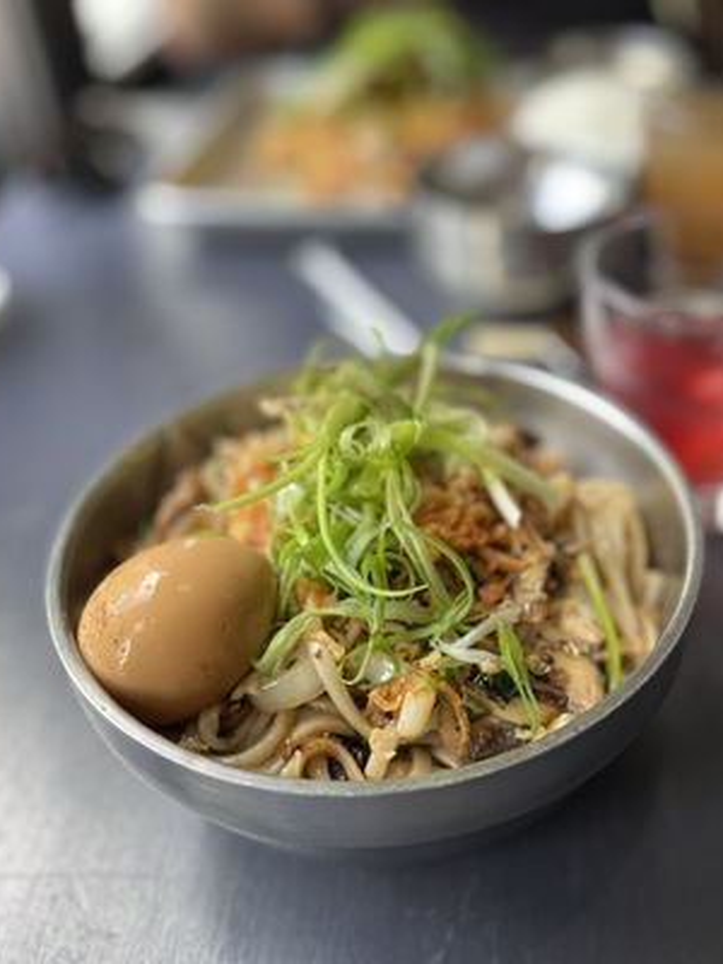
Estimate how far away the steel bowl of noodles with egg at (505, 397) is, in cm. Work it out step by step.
Endpoints: (45, 593), (700, 593)
True span ≈ 13.9 cm
Span in the image = 700 - 45 = 655 px
Focal length ≈ 970 px
Depth = focal length · true span / span in the image = 970 · 13.9 / 655 = 20.6 cm
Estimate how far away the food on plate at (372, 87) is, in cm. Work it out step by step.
Endpoints: (250, 183), (472, 26)
True span ≈ 17.6 cm
Span in the image = √((472 - 250)² + (183 - 26)²) = 272 px
Depth = focal length · true span / span in the image = 970 · 17.6 / 272 = 62.8 cm
